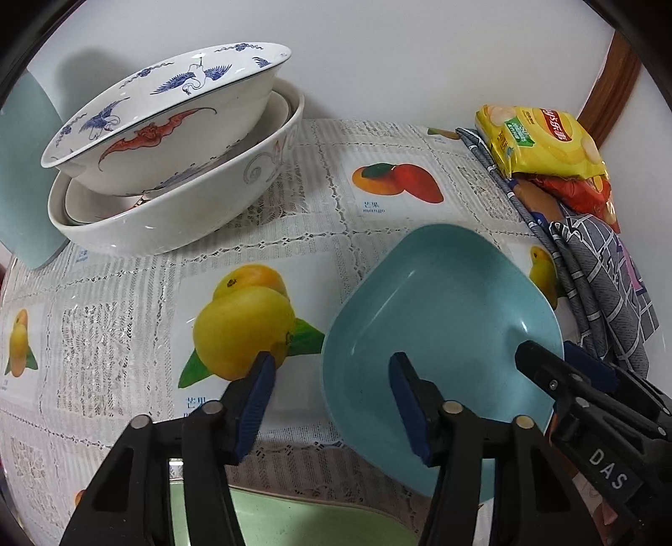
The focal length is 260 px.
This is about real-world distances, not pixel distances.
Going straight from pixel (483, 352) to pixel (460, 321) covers 25 millimeters.
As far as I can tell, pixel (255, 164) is 108 millimeters from the camera.
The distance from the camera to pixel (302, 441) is 112 millimeters.
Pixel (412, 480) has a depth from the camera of 89 millimeters.
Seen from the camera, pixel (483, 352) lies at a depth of 136 millimeters.
